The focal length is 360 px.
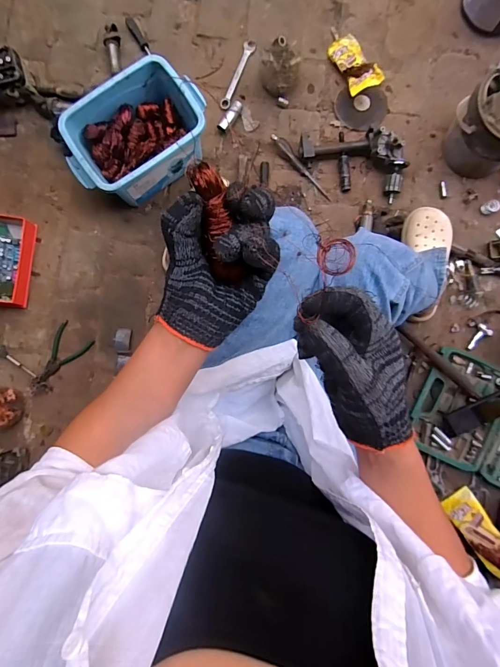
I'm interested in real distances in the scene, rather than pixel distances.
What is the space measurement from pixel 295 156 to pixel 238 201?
67.1cm

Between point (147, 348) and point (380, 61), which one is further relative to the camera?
point (380, 61)

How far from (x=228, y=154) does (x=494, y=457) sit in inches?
37.27

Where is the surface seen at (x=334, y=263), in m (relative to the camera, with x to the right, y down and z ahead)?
(0.077, -0.064, 0.330)

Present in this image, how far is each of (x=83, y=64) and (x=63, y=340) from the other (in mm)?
661

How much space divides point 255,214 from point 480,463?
86.5 centimetres

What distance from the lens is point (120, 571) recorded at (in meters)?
0.18

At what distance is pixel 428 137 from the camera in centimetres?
84.7

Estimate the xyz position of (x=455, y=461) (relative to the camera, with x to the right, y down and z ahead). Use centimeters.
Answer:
(48.0, 29.8, 84.1)

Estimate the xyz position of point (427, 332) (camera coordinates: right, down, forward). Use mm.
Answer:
(424, -2, 858)

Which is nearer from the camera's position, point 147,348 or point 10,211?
point 147,348

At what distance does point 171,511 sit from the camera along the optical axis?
0.22 metres

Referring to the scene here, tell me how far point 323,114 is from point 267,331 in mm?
673

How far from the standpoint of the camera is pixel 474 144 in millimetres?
747

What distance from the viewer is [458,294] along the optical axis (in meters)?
0.84

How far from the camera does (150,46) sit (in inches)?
33.80

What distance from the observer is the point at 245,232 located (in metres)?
0.27

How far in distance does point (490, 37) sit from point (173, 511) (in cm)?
115.1

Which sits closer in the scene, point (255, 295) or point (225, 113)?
point (255, 295)

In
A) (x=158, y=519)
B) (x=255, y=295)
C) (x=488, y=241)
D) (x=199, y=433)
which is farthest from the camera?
(x=488, y=241)

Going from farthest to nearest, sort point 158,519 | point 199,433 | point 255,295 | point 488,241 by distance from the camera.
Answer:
point 488,241 → point 199,433 → point 255,295 → point 158,519

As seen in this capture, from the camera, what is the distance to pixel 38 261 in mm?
872

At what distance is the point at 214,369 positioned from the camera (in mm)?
424
